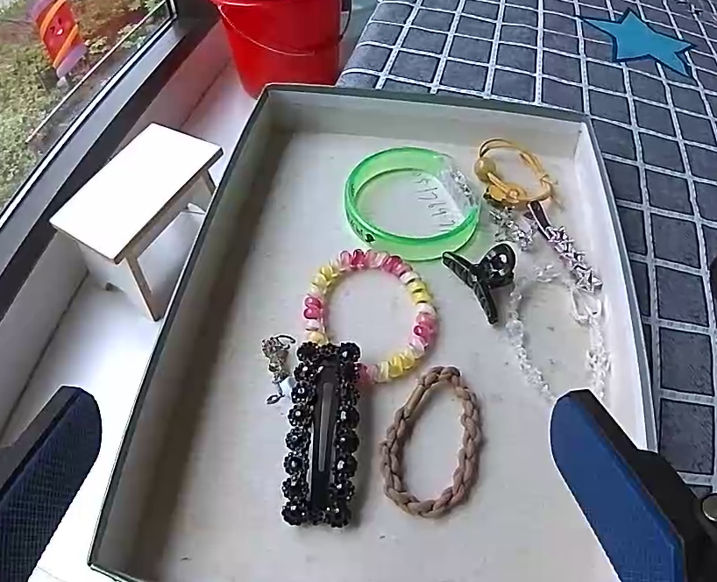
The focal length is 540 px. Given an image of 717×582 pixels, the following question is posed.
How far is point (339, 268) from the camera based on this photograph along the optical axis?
0.269m

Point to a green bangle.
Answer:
(409, 203)

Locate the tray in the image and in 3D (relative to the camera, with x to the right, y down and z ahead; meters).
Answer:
(179, 337), at (-0.079, 0.022, 0.231)

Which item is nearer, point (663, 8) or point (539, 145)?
point (539, 145)

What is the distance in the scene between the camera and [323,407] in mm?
221

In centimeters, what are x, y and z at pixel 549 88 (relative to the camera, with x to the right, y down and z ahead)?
(14.8, -15.1, 37.6)

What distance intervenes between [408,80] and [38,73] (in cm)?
77.0

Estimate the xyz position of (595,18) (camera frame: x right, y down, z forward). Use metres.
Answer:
(0.242, -0.263, 0.453)

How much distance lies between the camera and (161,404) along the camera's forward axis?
217 mm

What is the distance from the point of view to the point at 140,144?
88.7cm

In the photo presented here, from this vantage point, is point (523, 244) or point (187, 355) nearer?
point (187, 355)

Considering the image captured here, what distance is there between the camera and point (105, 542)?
0.171 m

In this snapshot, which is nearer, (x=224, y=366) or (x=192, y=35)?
(x=224, y=366)

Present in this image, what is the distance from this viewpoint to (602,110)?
0.364m

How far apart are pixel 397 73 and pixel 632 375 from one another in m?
0.277

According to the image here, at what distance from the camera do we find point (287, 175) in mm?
318

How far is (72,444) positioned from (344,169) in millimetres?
255

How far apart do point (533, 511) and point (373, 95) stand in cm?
25.0

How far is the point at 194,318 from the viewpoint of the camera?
24.4 cm
